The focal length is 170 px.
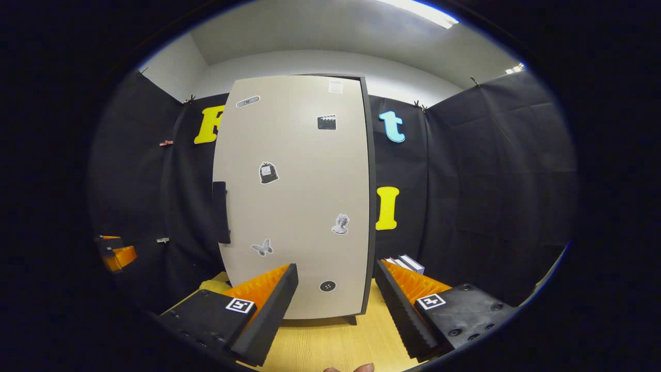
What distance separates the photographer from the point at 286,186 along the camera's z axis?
296mm

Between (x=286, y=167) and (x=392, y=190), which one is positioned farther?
(x=392, y=190)

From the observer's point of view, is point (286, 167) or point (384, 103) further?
point (384, 103)

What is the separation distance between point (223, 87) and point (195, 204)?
870 millimetres

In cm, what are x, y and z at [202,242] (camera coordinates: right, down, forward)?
(-67.8, 30.9, 63.2)

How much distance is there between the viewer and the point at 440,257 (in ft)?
3.23

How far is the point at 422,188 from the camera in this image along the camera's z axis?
4.020 ft

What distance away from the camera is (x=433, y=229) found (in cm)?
111.4

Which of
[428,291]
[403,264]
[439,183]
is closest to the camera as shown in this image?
[428,291]

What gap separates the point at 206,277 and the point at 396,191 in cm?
144.1

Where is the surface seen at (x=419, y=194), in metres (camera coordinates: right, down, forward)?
(0.711, 0.037, 1.219)

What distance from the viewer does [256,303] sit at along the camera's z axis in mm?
72

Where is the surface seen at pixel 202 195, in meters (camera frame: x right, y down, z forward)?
(-0.665, 0.032, 0.666)

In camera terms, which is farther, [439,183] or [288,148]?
[439,183]

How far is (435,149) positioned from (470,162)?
40.4 cm

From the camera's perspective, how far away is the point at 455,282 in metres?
0.76

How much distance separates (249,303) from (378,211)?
3.830ft

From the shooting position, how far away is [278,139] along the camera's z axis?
293mm

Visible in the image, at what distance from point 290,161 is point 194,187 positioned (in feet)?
2.38

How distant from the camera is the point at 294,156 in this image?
302mm

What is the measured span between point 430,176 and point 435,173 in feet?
0.19

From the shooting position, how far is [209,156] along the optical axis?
691 mm

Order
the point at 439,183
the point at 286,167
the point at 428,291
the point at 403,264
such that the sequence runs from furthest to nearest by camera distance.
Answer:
the point at 439,183
the point at 403,264
the point at 286,167
the point at 428,291
